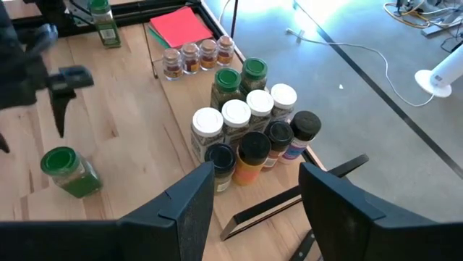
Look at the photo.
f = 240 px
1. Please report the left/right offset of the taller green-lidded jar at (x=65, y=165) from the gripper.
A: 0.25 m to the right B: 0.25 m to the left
B
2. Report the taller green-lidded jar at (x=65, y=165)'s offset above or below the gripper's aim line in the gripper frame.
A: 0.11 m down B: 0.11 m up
A
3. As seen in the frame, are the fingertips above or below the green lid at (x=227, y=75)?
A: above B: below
B
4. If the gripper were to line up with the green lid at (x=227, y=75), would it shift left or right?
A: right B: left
B
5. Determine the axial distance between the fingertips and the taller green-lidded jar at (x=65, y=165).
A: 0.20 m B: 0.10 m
A
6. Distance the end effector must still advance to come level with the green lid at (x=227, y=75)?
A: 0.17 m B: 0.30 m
B
